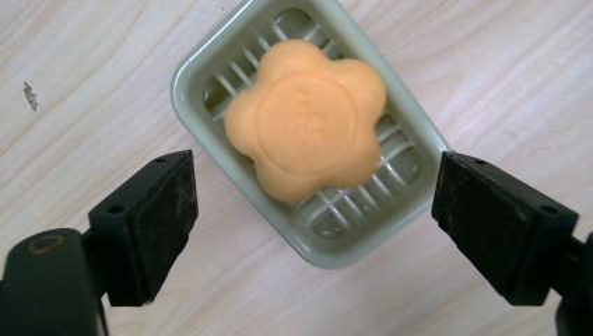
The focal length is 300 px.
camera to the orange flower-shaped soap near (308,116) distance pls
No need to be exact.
The orange flower-shaped soap near (308,116) sits 10 centimetres from the camera.
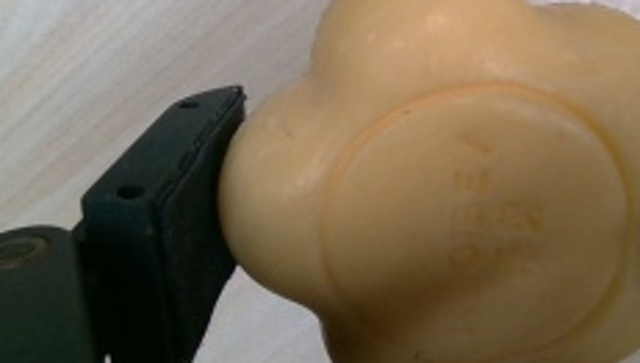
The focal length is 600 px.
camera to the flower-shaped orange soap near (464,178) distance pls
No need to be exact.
The flower-shaped orange soap near (464,178) sits 7 centimetres from the camera.
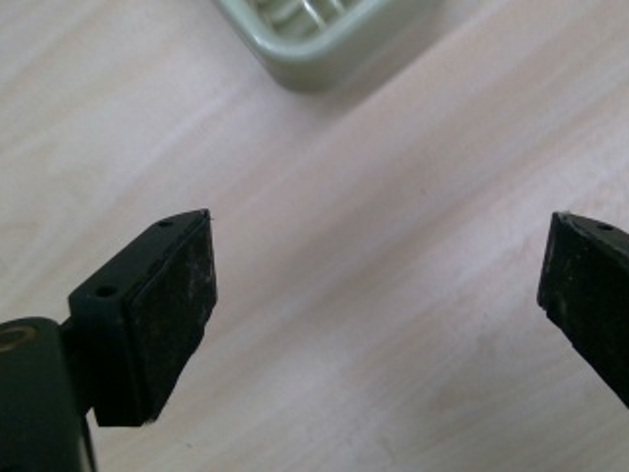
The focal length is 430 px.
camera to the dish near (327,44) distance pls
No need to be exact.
The dish near (327,44) sits 14 centimetres from the camera.
